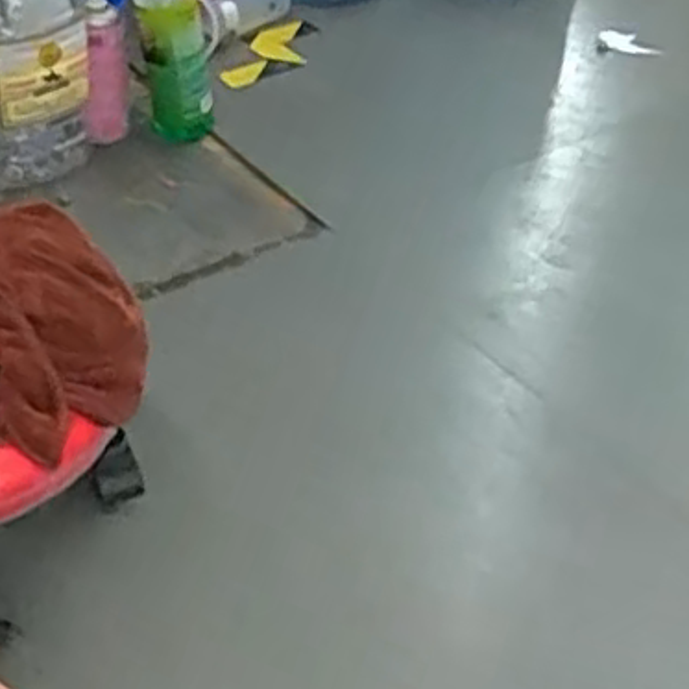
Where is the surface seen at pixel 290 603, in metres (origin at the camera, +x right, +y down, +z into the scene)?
(-0.042, 0.194, 0.875)

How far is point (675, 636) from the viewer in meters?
0.844

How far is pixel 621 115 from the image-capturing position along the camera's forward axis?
1.494 metres

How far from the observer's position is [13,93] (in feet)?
3.869

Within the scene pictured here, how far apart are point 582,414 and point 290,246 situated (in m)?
0.353

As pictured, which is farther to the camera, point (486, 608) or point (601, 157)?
point (601, 157)

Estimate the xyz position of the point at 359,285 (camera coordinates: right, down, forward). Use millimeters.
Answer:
(14, -62, 1176)

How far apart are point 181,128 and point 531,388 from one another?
1.840ft

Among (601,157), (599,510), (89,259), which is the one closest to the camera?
(89,259)

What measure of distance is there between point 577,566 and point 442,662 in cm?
13.3

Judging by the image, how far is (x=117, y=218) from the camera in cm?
123.9

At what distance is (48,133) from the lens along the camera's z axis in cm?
129.1

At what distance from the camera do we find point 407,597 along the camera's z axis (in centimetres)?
88.3

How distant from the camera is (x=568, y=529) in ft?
3.026

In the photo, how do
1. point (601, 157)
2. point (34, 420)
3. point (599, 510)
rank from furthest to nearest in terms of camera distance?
point (601, 157), point (599, 510), point (34, 420)

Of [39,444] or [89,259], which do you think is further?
[89,259]

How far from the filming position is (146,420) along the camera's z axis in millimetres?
1032

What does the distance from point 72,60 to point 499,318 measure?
545mm

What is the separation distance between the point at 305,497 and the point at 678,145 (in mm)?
728

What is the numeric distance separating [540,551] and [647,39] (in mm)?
980

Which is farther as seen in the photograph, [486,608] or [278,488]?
[278,488]

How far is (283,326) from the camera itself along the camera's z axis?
1.124 meters

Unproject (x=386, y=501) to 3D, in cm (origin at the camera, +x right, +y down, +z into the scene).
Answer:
(3.3, 12.7, 95.7)
